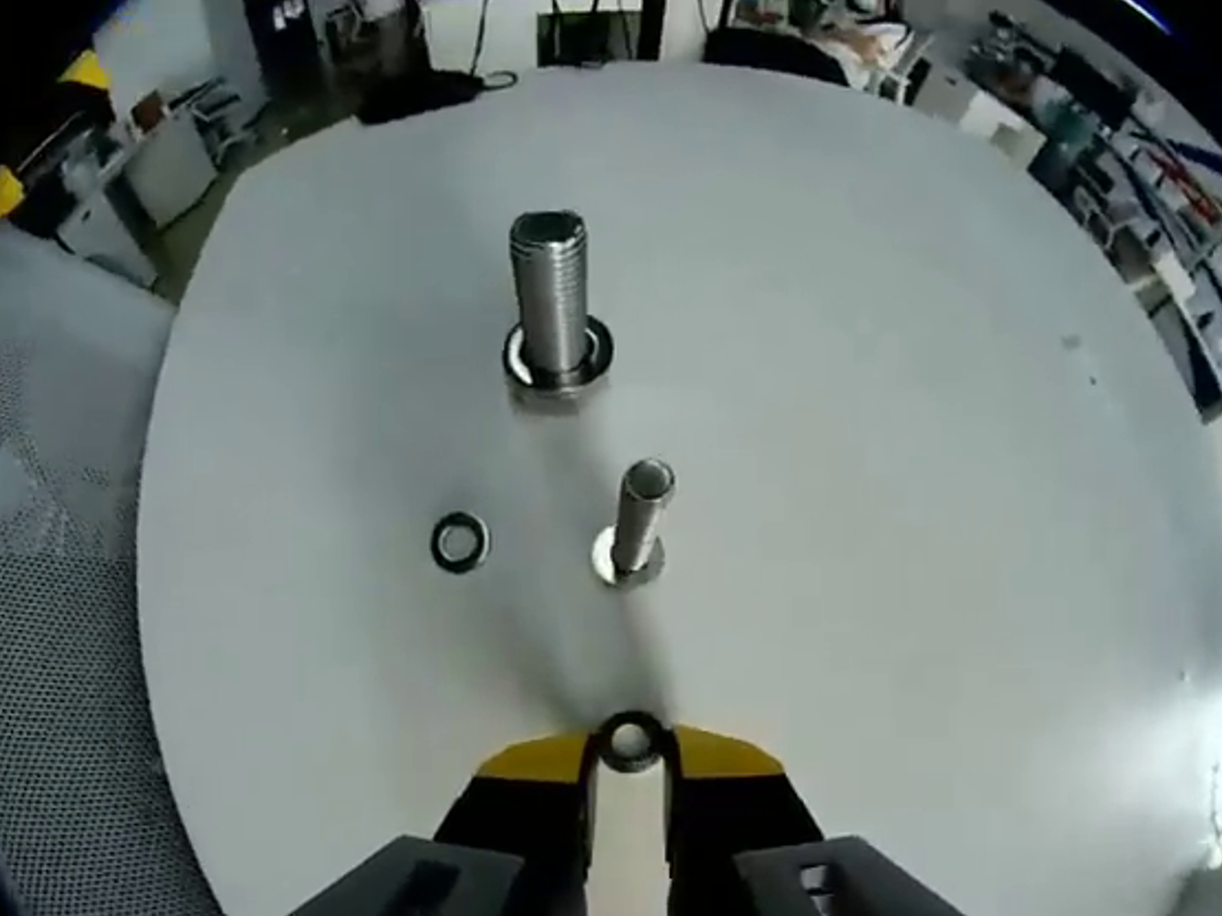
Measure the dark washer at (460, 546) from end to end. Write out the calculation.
Physical size ≈ 1.9 cm
Edges: (460, 511), (460, 573)
Size in the image = 573 - 511 = 62 px
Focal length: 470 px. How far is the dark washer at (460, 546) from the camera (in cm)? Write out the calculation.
Depth = focal length · physical size / size in the image = 470 · 1.9 / 62 = 14.4 cm
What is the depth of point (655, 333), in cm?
16.7
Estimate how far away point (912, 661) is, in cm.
13.3
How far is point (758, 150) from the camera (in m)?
0.232
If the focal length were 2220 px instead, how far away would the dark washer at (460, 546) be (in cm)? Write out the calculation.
Depth = focal length · physical size / size in the image = 2220 · 1.9 / 62 = 68.0 cm
